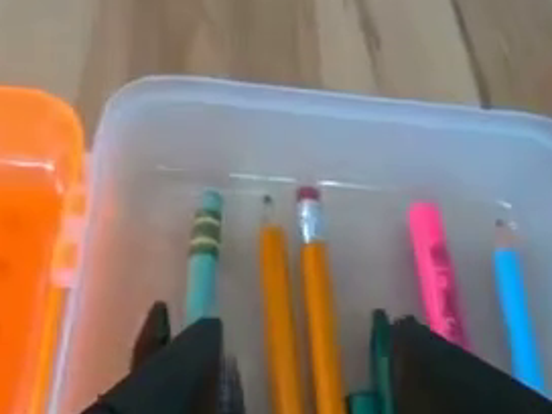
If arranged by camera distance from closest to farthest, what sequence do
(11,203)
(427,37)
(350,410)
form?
(350,410) → (11,203) → (427,37)

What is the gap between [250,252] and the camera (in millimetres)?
186

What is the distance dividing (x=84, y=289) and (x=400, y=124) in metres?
0.103

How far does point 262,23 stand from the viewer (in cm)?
23.9

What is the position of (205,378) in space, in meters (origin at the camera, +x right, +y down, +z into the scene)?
(-0.009, 0.022, 0.082)

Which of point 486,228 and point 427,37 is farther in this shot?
point 427,37

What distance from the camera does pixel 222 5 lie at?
0.242 meters

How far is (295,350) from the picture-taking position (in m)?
0.168

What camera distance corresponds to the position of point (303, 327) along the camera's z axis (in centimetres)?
17.7

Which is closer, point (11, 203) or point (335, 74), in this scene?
point (11, 203)

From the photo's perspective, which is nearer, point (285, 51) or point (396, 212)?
point (396, 212)

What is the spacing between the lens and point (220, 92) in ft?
0.635

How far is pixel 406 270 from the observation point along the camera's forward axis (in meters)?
0.188

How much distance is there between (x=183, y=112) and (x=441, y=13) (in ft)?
0.370

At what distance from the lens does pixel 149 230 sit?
0.615ft

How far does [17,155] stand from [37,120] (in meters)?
0.012

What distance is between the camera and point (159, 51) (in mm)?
226

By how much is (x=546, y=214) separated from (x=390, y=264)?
52 mm

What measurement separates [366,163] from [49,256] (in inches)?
3.80

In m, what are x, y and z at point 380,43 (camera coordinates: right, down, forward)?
(0.037, -0.058, 0.238)

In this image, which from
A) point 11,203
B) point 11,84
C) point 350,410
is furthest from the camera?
point 11,84

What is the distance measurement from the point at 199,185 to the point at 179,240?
20 mm

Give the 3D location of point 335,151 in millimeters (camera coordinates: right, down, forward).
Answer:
(18, -17, 202)
